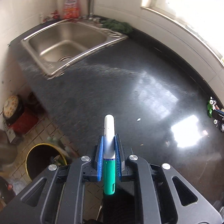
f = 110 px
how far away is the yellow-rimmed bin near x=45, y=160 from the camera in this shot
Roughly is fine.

53 cm

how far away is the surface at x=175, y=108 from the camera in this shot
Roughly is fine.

28 cm

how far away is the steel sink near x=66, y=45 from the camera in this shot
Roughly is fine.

57 cm

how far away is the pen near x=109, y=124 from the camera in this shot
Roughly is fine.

13 cm

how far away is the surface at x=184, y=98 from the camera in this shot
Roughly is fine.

31 cm

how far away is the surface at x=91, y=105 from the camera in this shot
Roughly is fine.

25 cm

